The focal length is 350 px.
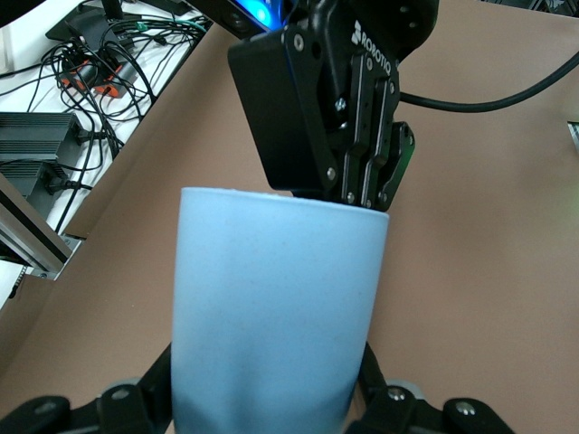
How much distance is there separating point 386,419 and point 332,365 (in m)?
0.021

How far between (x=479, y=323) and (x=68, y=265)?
0.622 meters

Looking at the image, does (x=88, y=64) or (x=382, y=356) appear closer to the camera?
(x=382, y=356)

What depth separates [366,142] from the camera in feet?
0.523

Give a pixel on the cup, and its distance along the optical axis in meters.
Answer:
[271,308], 0.100 meters

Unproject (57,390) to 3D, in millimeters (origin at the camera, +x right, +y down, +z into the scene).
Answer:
(-292, 211, 433)

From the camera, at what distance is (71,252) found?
533 millimetres

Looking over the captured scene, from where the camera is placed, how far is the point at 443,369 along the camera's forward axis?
0.476 metres

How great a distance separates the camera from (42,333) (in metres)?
0.470

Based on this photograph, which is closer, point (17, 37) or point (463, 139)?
point (463, 139)

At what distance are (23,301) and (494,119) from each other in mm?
954

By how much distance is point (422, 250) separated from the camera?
582 millimetres

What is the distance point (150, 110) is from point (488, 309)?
0.731 meters

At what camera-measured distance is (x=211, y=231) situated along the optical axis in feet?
0.332

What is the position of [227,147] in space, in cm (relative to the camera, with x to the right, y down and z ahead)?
(-12.7, -14.4, 68.9)

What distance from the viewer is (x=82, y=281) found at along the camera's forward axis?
20.24 inches

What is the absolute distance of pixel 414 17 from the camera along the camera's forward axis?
172mm

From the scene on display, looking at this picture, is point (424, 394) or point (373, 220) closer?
point (373, 220)
